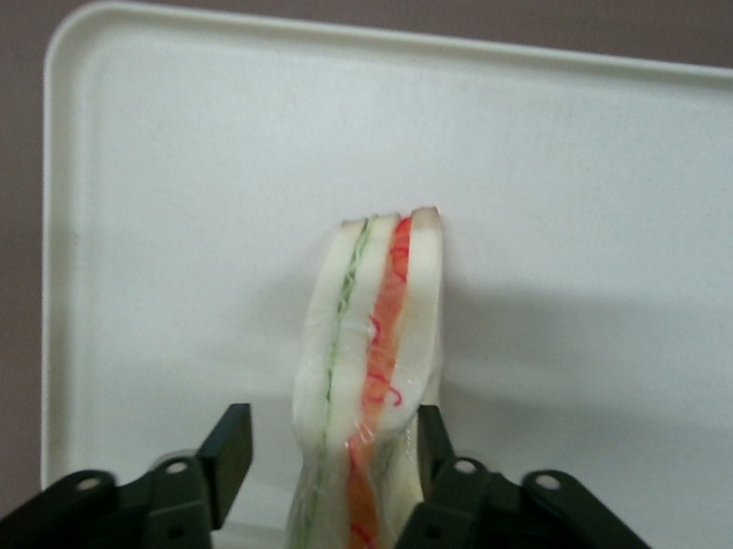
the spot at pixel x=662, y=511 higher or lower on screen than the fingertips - lower
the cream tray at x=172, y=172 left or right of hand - left
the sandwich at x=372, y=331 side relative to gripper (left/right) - right
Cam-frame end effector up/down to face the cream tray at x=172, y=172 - up
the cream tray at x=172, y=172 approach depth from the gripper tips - 6.3 centimetres
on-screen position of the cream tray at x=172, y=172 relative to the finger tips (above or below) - above
